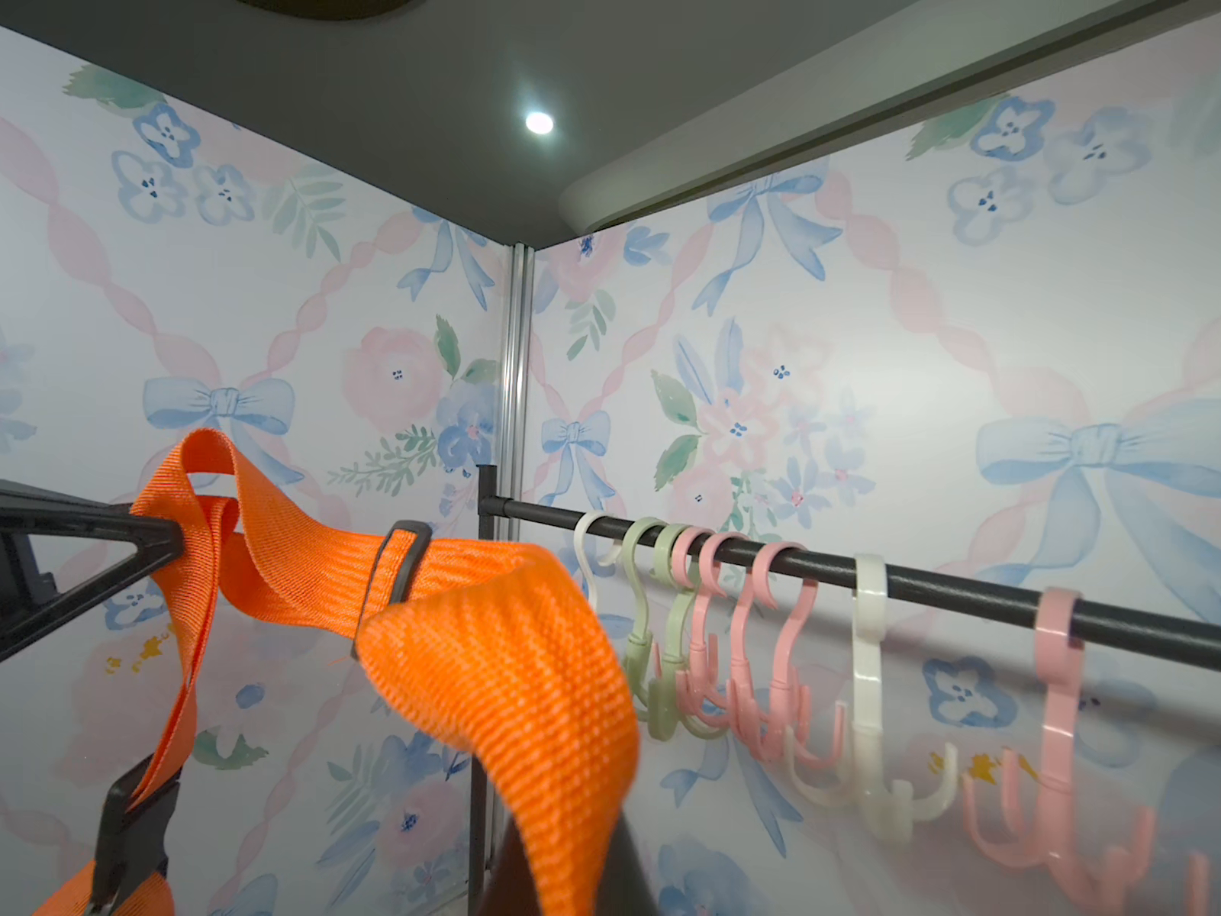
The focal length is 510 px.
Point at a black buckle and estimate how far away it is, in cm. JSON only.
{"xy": [133, 828], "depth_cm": 23.9}
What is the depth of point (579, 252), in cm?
78.0
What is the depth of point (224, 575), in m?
0.228
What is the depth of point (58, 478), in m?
0.482
